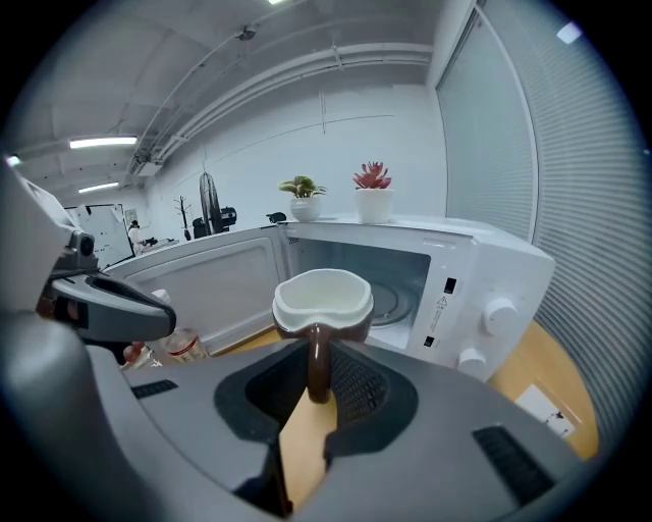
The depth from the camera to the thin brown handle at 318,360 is 9.8 centimeters.
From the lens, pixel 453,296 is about 16.0 centimeters away.
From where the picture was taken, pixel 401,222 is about 20.3 centimeters away.
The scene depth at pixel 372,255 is 50.7 centimeters.
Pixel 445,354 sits 16.7 centimeters from the camera.
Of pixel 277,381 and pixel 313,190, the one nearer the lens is pixel 277,381.
